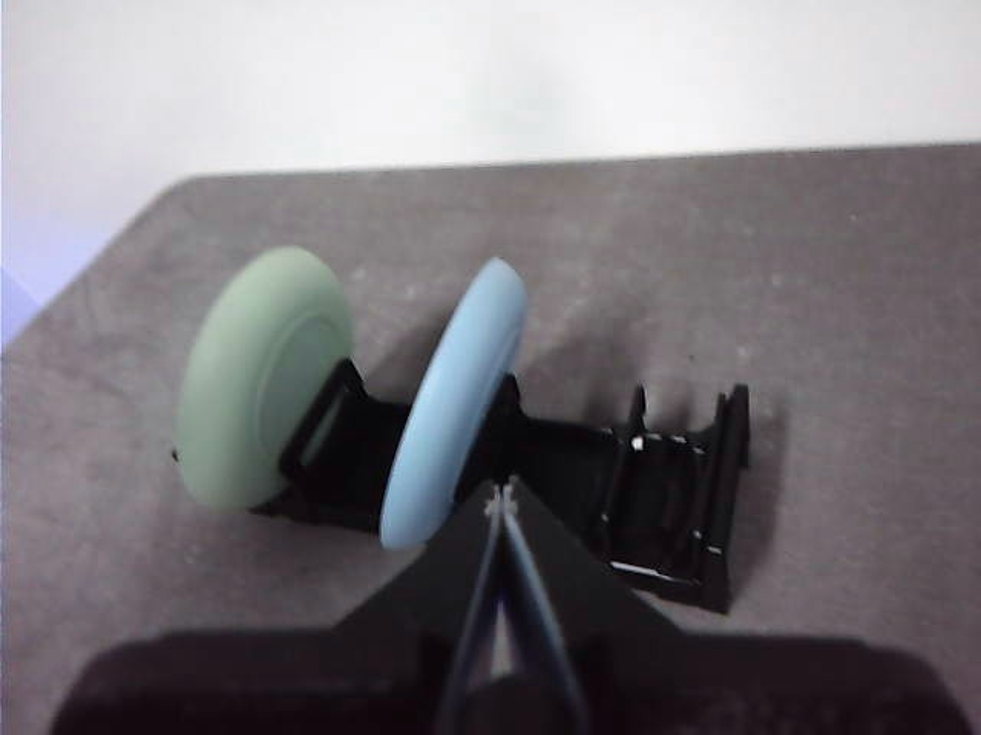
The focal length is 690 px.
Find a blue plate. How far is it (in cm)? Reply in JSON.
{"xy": [479, 345], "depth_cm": 37.4}
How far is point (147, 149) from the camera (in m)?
1.020
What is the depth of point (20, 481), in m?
0.664
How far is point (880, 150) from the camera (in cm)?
67.7
